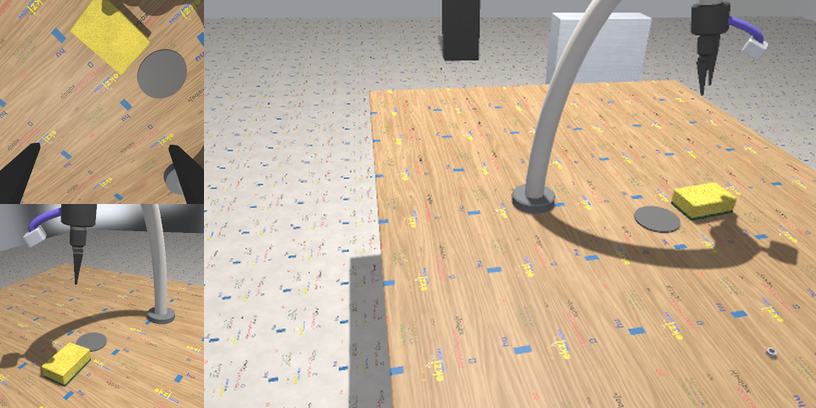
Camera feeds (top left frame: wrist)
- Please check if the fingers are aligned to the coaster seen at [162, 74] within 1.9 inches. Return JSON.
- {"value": false}
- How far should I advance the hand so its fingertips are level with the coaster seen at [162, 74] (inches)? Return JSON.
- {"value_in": 9.3}
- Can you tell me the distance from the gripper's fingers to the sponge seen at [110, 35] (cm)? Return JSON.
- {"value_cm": 21.6}
